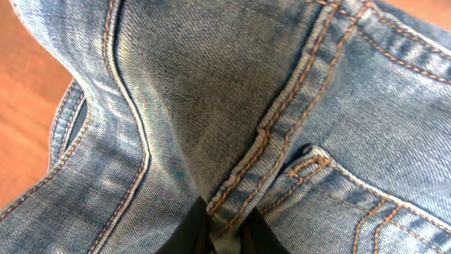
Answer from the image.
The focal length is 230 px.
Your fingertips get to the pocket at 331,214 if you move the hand 0.06 metres to the right, 0.02 metres down and 0.02 metres forward.
